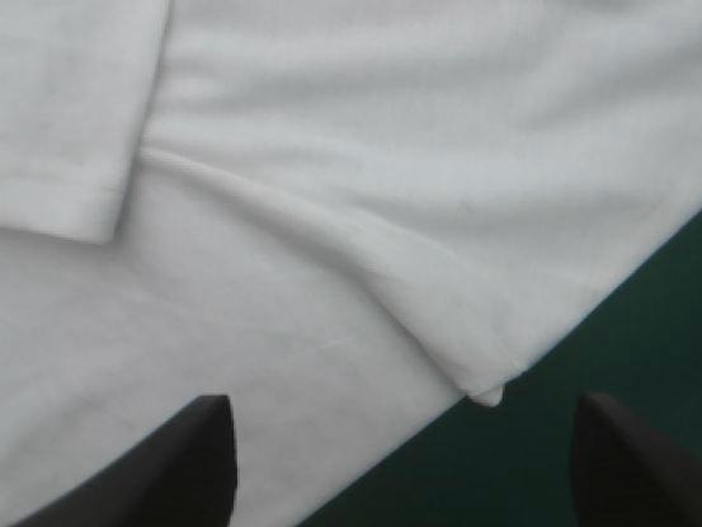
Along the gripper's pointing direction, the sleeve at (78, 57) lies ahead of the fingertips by 88 millimeters.
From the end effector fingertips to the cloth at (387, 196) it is 90 millimeters.
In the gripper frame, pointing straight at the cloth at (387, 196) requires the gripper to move up.
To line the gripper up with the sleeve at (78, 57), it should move 92 millimeters left and 66 millimeters up.
